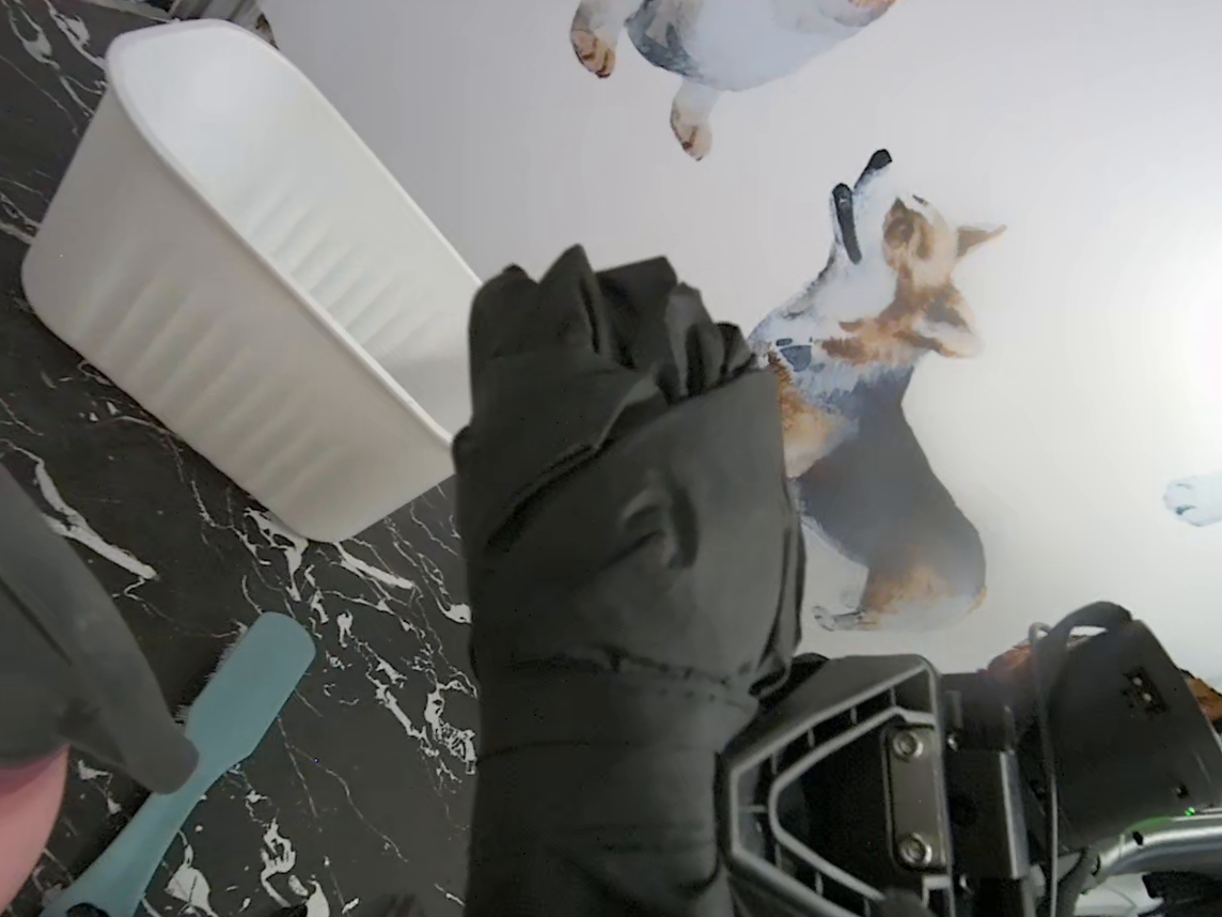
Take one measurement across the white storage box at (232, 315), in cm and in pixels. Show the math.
Physical size ≈ 19.1 cm
Endpoints: (152, 412), (370, 152)
Size in the image = sqrt((370 - 152)^2 + (412 - 152)^2) = 339 px
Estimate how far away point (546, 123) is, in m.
0.609
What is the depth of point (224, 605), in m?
0.381
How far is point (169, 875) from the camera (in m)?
0.305
